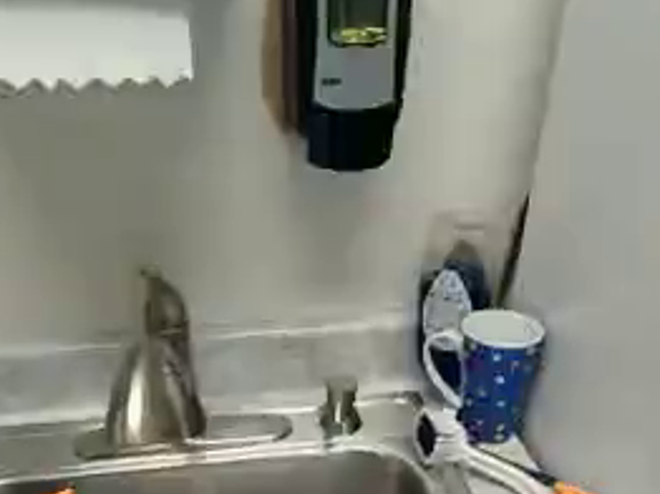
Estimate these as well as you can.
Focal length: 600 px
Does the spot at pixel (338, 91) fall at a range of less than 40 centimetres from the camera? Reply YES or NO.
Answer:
NO
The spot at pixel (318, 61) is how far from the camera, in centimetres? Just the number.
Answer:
59.9
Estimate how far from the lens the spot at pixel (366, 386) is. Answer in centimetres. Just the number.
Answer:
80.9
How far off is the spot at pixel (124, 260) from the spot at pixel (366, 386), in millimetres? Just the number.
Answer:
356
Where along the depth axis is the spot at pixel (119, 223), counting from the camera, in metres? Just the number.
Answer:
0.713
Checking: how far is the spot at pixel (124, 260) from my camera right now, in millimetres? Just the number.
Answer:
730
